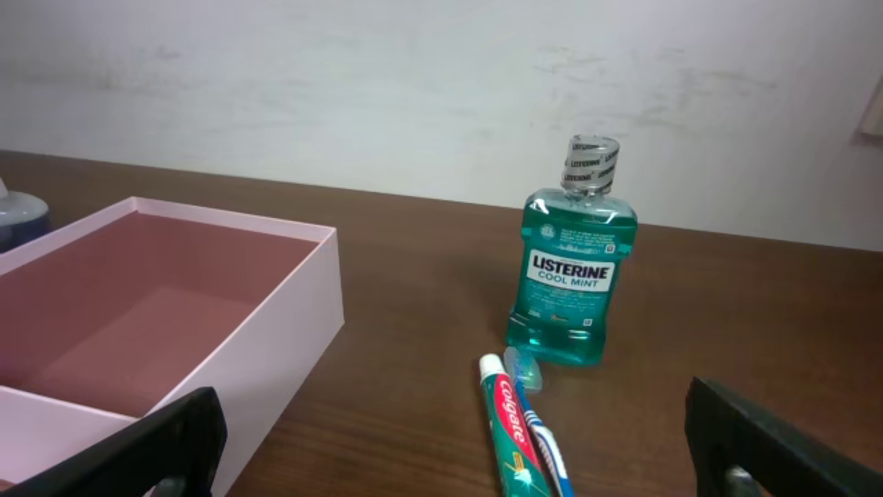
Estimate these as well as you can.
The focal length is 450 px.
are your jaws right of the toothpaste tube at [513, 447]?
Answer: no
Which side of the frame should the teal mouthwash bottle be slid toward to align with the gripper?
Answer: left
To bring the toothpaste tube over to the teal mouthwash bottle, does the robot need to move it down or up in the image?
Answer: up
